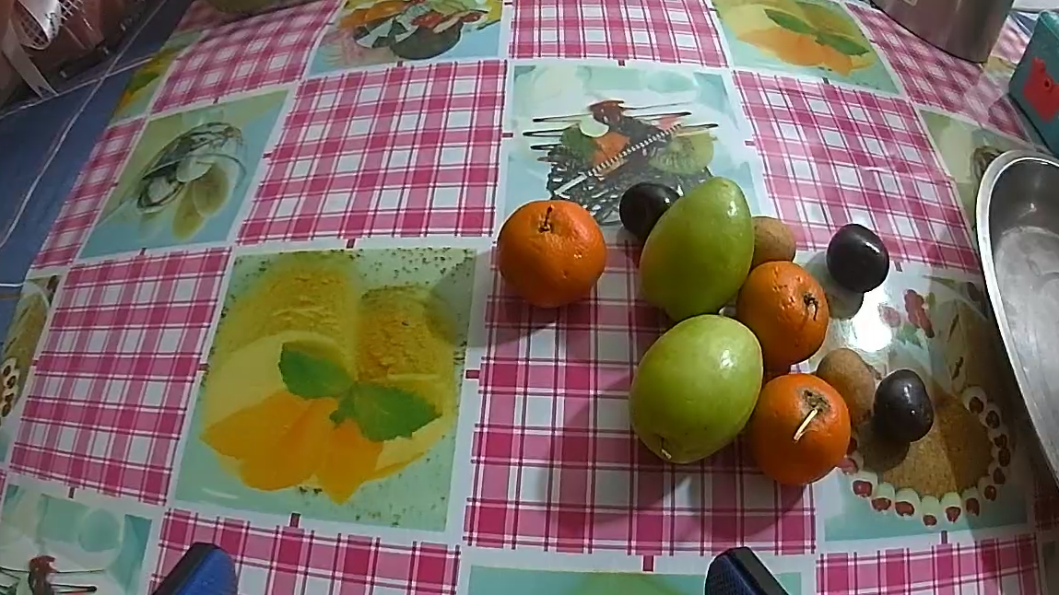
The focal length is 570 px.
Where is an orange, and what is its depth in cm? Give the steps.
Location: (550, 246)
Opposite edges: (513, 212), (590, 290)
Size in the image = sqrt((590 - 513)^2 + (290 - 212)^2) = 110 px
Physical size: about 3.9 cm
Distance = focal length * physical size / size in the image = 570 * 3.9 / 110 = 20.2 cm
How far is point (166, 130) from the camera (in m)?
0.308
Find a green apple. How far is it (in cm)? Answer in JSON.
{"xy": [694, 387], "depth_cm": 15.8}
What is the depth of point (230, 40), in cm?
33.7
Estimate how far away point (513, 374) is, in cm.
20.8
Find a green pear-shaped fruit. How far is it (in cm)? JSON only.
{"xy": [699, 246], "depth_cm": 17.6}
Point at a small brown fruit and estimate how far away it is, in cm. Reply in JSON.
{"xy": [842, 367], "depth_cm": 16.8}
